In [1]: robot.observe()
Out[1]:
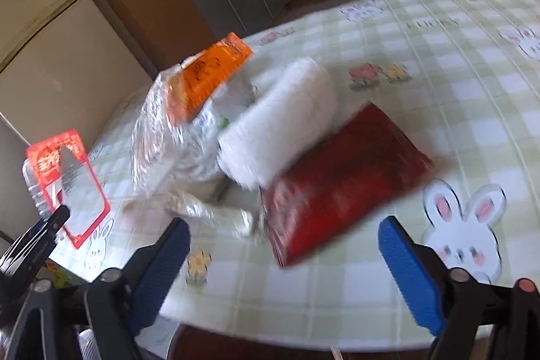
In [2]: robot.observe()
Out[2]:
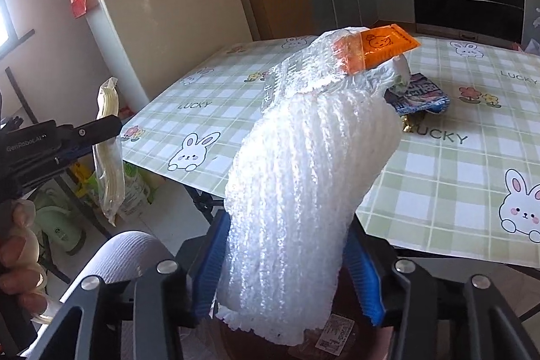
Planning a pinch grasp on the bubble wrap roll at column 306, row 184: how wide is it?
5.4 cm

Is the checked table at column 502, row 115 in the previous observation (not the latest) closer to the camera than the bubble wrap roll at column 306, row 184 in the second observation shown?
No

